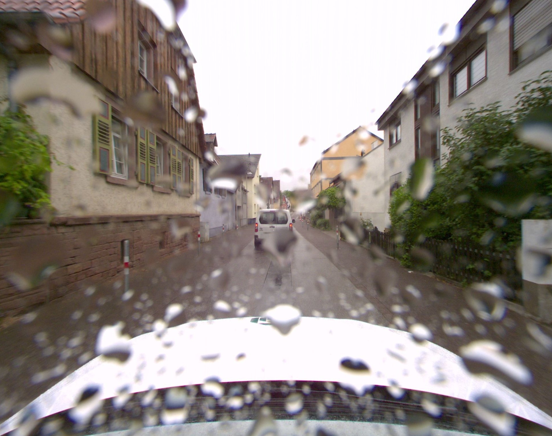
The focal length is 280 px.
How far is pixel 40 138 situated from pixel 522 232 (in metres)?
7.14

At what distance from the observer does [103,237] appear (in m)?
5.55

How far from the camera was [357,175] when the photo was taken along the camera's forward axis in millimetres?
23315

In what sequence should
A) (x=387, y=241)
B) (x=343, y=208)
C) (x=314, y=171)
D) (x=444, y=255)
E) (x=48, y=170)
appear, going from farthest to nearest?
(x=314, y=171), (x=343, y=208), (x=387, y=241), (x=444, y=255), (x=48, y=170)

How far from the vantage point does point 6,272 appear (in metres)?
3.65

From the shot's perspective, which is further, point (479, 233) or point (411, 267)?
point (411, 267)

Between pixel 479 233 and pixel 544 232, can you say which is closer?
pixel 544 232

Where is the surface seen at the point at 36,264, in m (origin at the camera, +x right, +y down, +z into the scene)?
(-3.55, 0.68, 4.05)

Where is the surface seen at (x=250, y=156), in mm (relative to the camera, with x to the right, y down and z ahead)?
(-4135, -9820, 44515)

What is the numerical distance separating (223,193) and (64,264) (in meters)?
17.6

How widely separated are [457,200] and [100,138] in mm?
7262

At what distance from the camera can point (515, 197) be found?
4.32 m

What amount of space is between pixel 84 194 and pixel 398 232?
7.32 meters

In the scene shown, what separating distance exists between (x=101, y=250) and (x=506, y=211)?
259 inches

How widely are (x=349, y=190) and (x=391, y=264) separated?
59.6ft

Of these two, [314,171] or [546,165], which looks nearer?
[546,165]

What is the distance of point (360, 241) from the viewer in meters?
11.9

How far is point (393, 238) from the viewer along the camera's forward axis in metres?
8.47

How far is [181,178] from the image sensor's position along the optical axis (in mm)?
10323

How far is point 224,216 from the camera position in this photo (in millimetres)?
21746

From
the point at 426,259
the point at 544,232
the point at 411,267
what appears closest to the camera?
the point at 544,232

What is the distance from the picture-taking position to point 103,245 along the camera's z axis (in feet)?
18.4

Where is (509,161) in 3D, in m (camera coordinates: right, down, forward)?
(3.62, -0.87, 4.38)
